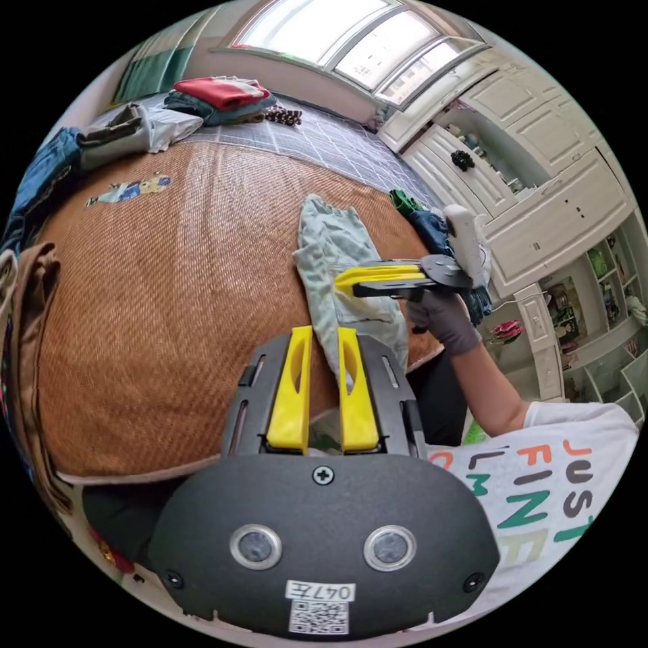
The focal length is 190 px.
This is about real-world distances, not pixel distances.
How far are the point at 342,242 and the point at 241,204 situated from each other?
0.24 m

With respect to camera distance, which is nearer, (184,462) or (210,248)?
(184,462)

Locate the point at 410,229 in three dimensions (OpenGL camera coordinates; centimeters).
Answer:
(36.4, 44.0, -71.7)

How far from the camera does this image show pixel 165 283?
8.15 inches

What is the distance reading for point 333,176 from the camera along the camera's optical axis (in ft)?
1.93

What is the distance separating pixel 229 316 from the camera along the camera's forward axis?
0.805 ft

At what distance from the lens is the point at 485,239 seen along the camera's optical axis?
108.4 centimetres

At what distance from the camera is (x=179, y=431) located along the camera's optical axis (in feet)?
0.56

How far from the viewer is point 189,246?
242 millimetres

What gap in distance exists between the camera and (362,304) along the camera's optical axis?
338mm

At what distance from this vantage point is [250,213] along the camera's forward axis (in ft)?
1.08

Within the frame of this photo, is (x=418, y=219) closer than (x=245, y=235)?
No

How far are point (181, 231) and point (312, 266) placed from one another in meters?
0.24

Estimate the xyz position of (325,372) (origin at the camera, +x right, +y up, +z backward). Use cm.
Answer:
(-0.2, -6.8, -30.4)

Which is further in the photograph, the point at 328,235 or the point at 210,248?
the point at 328,235

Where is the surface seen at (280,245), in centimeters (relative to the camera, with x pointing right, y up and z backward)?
(-8.9, 16.4, -33.8)

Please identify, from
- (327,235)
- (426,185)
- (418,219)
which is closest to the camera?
(327,235)

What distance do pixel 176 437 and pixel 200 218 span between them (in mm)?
355

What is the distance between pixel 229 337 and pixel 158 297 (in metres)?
0.12

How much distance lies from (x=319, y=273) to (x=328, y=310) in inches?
2.81

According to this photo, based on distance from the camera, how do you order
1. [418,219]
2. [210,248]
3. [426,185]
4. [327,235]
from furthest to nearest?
[426,185], [418,219], [327,235], [210,248]

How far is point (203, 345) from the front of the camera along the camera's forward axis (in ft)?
0.70

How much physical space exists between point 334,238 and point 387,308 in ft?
0.65
